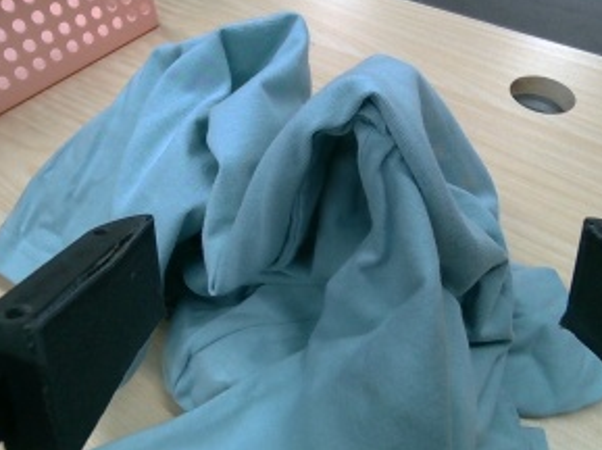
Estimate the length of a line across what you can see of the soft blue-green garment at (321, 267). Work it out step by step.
True span: about 16.1 cm
Endpoints: (165, 370), (481, 164)
Apparent span = sqrt((481 - 165)^2 + (370 - 164)^2) = 377 px
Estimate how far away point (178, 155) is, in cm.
16.5
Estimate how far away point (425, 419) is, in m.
0.115
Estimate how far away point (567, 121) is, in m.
0.334
